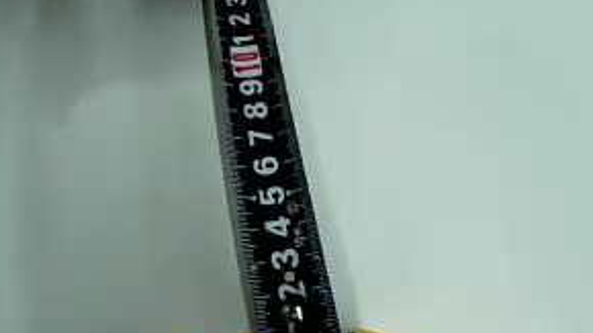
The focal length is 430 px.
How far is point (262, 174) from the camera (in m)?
0.123
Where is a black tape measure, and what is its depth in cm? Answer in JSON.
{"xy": [291, 299], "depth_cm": 10.8}
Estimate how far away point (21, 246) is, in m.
0.138
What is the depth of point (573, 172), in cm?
13.7
